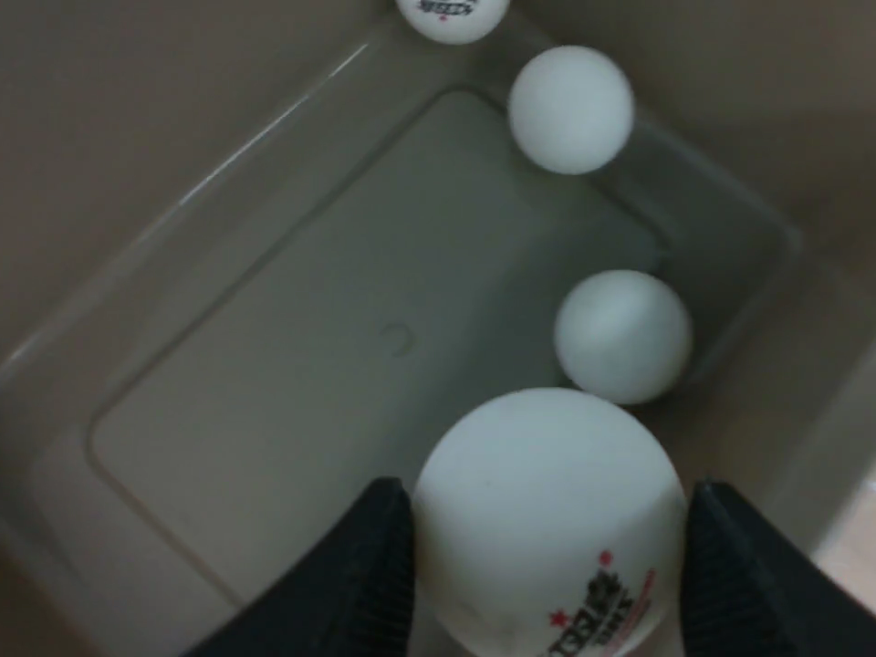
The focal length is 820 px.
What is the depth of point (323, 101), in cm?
29.2
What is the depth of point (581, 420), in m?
0.113
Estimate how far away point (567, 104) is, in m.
0.258
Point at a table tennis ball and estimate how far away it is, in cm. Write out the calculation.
Location: (547, 500)
Endpoints: (415, 522), (683, 522)
Span in the image = 683 − 415 = 268 px
Actual span ≈ 3.5 cm
Distance from the camera = focal length × actual span / span in the image = 820 × 3.5 / 268 = 10.7 cm
